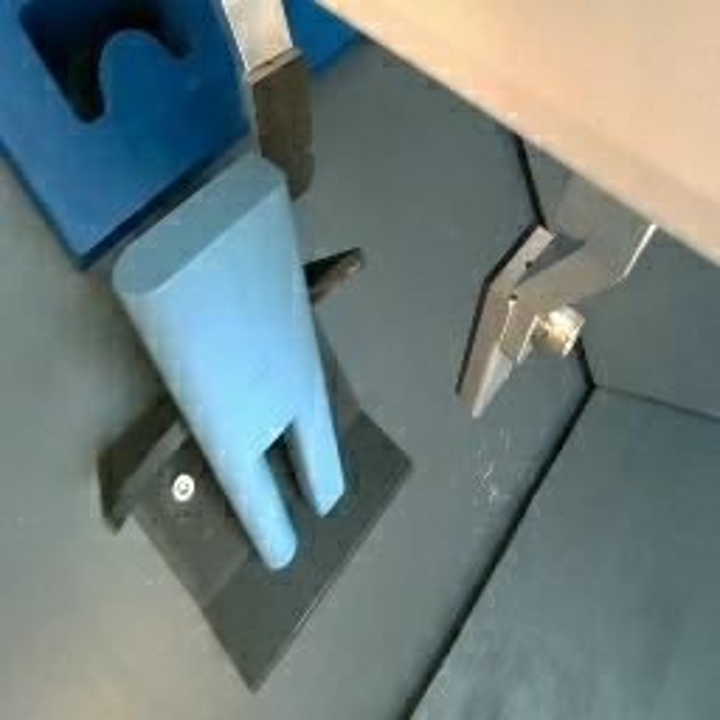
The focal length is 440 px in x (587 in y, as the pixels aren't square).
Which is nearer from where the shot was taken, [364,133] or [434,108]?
[364,133]

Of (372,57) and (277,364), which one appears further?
(372,57)

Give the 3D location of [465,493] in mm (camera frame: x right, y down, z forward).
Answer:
(84, 75, 326)

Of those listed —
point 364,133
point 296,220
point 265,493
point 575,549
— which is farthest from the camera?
point 575,549

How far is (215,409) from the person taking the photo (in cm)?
14.4

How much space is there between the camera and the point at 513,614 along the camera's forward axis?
0.317 m

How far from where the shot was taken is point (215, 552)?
0.731 feet

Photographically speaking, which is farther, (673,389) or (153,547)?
(673,389)

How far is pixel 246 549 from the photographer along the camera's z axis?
0.231 m

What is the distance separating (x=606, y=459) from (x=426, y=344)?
19.2 centimetres

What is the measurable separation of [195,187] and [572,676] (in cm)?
33.8

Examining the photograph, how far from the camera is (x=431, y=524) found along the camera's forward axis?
30.9 centimetres

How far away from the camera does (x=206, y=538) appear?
8.66 inches

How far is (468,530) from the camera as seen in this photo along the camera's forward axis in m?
0.329

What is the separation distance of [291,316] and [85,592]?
0.143m

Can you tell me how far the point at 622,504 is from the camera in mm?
354

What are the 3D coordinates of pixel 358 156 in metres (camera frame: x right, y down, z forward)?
(0.004, -0.094, 0.271)

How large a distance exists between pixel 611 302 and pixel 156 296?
1.225ft

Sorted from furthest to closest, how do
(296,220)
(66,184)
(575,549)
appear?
(575,549), (296,220), (66,184)

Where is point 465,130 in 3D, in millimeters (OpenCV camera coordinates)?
(83, -125, 318)

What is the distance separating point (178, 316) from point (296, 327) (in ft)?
0.155

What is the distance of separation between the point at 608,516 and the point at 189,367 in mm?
349

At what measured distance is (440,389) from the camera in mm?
310
